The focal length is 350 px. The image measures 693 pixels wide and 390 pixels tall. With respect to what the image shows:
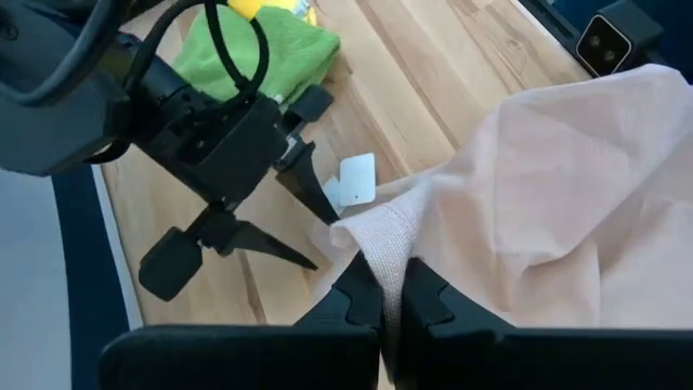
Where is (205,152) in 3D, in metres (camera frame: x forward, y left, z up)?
(0.196, 0.081, 0.026)

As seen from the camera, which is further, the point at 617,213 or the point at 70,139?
the point at 617,213

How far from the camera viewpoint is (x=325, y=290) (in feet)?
1.018

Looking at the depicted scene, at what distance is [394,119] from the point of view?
35.2cm

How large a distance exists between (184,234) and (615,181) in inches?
11.57

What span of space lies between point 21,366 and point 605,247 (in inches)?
15.74

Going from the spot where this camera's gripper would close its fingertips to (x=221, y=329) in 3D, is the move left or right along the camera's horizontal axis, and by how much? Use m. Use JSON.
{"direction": "left", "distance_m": 0.023}

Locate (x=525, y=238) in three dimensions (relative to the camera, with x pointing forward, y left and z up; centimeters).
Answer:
(25.5, -12.9, -2.9)

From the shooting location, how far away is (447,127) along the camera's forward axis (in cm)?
33.5

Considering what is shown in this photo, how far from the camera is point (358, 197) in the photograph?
328mm

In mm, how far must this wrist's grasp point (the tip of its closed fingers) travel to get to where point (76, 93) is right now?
147

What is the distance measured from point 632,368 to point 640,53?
329 millimetres

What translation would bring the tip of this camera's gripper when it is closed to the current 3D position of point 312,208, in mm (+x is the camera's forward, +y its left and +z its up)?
(172, 40, 11)

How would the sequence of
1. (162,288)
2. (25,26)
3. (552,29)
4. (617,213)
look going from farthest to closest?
(552,29), (617,213), (162,288), (25,26)

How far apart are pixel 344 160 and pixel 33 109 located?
0.240m

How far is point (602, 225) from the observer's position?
0.835 feet

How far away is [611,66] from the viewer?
0.946 ft

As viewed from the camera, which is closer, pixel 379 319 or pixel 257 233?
pixel 379 319

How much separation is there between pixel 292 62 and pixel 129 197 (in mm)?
244

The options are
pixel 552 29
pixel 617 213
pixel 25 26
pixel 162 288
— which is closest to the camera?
pixel 25 26

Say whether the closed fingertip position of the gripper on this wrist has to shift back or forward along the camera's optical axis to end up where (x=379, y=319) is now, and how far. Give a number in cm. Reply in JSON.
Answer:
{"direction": "back", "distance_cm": 4.8}

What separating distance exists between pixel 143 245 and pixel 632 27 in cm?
48.7

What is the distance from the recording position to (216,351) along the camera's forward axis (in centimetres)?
3.5

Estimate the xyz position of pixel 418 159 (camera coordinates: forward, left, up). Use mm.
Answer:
(331, -65, 37)

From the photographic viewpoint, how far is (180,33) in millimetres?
465

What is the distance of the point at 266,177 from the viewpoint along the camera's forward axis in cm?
36.7

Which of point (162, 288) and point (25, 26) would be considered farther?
point (162, 288)
